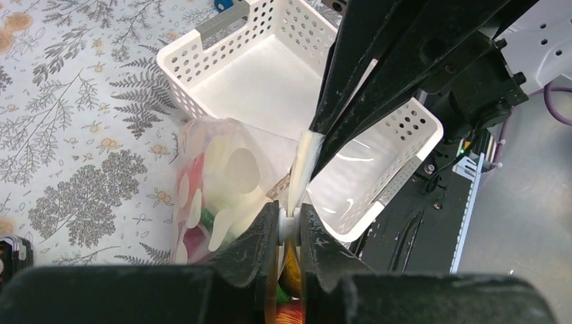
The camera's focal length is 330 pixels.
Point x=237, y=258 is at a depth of 8 cm.
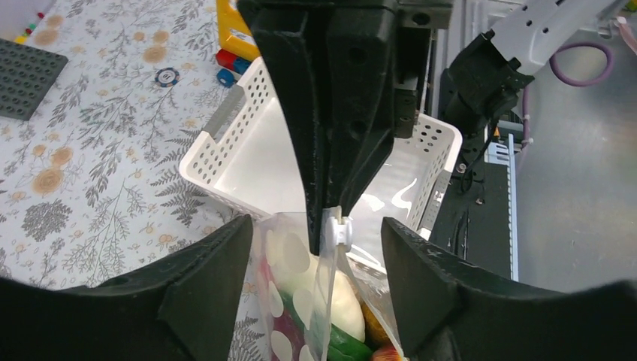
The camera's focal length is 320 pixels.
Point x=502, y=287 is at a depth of 7 cm.
